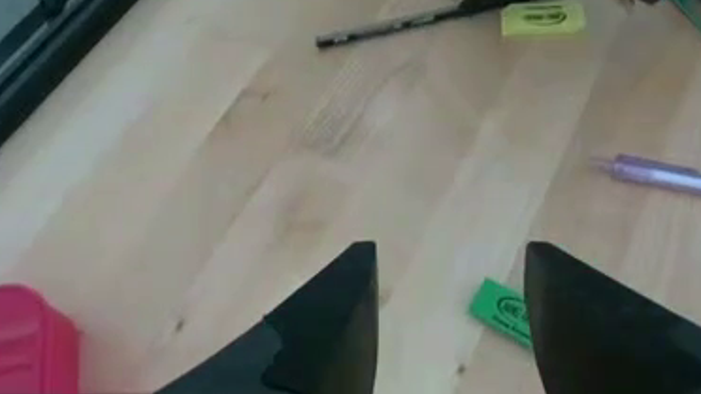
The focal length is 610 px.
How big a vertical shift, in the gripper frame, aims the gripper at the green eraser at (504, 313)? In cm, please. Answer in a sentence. Aligning the fingers with the green eraser at (504, 313), as seen in the wrist camera, takes a vertical move of 10.4 cm down.
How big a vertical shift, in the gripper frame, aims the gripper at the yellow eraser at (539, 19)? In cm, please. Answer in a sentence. Aligning the fingers with the yellow eraser at (539, 19), as seen in the wrist camera, takes a vertical move of 1.2 cm up.
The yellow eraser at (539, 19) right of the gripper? yes
